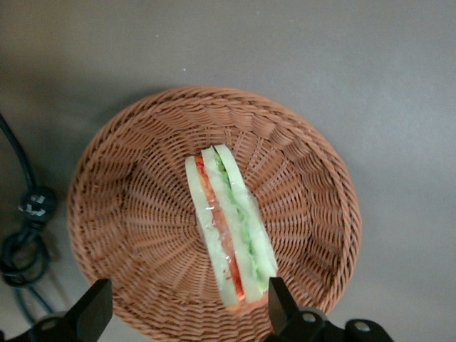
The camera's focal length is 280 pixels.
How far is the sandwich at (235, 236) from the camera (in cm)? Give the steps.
Real size ≈ 15.5 cm
Endpoints: (209, 147), (256, 306)
Apparent size = √((256 − 209)² + (306 − 147)²) = 166 px
Distance = focal length × real size ÷ apparent size = 280 × 15.5 ÷ 166 = 26.1 cm
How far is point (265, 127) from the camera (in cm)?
27.4
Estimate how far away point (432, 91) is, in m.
0.278
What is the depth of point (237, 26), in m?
0.279
